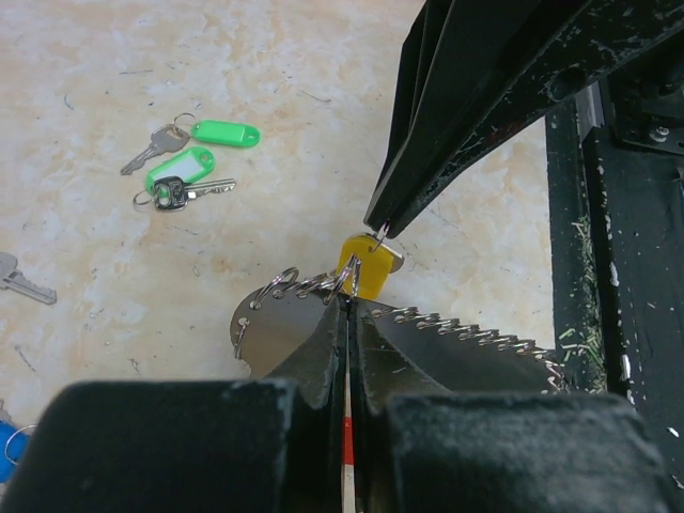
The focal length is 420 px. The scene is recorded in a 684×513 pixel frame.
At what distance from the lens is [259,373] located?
16.4 centimetres

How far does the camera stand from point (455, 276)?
26.7cm

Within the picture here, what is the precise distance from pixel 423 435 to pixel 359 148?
0.295 meters

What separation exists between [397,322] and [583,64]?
0.340ft

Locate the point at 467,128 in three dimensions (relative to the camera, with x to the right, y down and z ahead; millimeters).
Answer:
(36, -39, 126)

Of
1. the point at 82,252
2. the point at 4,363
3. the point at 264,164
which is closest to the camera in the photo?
the point at 4,363

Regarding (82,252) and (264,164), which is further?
(264,164)

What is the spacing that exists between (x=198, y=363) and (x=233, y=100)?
20.4cm

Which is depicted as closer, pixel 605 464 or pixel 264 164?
pixel 605 464

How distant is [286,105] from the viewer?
1.068ft

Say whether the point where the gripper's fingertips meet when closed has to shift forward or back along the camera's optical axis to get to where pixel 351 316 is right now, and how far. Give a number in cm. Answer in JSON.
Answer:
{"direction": "back", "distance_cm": 2.2}

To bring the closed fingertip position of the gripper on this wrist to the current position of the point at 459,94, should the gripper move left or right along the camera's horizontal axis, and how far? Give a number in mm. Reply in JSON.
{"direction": "right", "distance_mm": 31}

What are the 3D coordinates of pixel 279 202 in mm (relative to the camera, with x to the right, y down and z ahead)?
(-45, -37, 280)

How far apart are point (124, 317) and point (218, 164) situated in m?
0.120

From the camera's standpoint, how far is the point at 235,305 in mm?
242

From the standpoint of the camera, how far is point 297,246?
265 mm

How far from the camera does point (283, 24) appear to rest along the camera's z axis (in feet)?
1.234

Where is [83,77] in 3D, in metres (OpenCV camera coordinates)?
(-0.203, -0.138, 0.317)

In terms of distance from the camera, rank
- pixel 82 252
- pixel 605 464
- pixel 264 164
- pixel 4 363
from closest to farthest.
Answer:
1. pixel 605 464
2. pixel 4 363
3. pixel 82 252
4. pixel 264 164

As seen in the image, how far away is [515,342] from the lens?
178mm

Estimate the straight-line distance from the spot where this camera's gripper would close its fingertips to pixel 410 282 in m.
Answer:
0.118

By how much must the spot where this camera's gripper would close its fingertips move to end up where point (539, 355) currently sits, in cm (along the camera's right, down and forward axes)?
(8.3, 2.4, 3.1)

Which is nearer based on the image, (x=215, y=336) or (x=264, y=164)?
(x=215, y=336)

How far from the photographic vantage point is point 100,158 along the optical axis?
282 millimetres

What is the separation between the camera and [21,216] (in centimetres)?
25.4

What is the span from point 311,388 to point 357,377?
1.1cm
